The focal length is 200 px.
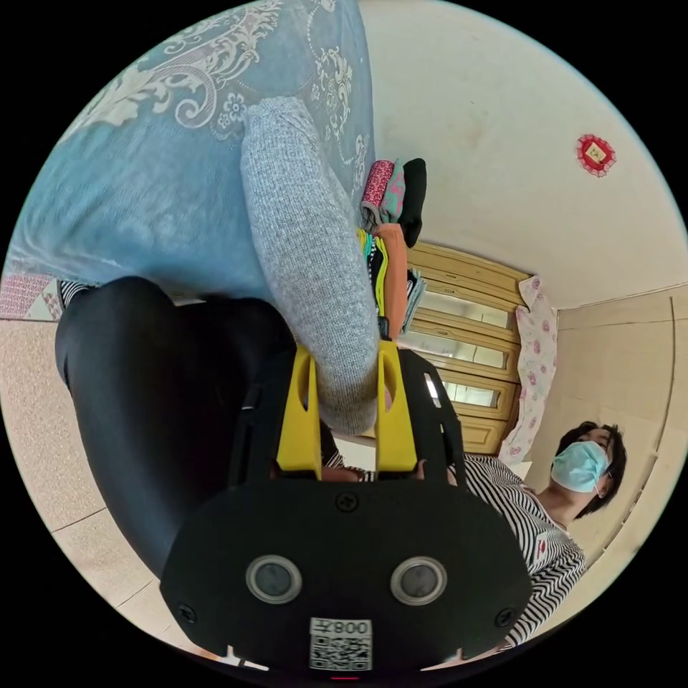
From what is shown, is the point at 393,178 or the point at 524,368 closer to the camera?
the point at 393,178

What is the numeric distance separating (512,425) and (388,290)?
6.853 feet

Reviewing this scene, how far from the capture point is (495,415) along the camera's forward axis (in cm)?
170.3

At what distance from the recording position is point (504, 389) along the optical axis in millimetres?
1695

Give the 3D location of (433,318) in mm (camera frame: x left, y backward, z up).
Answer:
(-836, -1807, 292)

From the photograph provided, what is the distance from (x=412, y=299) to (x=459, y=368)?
1059 mm

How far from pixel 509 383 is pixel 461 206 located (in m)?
1.752

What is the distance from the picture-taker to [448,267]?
173.0cm

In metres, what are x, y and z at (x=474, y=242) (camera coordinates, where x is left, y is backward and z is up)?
(-1.226, -1.532, 1.017)

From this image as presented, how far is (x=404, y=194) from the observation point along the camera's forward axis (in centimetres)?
83.2

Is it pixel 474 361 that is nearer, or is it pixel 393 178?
pixel 393 178

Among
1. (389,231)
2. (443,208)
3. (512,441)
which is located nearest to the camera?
(389,231)

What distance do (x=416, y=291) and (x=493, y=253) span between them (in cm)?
129.5

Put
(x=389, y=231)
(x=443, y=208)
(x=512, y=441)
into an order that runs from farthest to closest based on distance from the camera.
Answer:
(x=512, y=441) → (x=443, y=208) → (x=389, y=231)

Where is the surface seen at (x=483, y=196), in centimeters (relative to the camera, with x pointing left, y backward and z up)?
(-94.6, -94.1, 104.6)

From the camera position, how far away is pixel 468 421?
174.7 cm

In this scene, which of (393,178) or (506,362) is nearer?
(393,178)

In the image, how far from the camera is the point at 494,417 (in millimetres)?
1704

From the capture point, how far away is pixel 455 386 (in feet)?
5.925

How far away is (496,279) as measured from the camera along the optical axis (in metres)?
1.649

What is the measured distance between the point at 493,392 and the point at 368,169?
2199 millimetres

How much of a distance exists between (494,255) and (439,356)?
1.227 meters

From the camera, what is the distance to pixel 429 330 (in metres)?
1.819
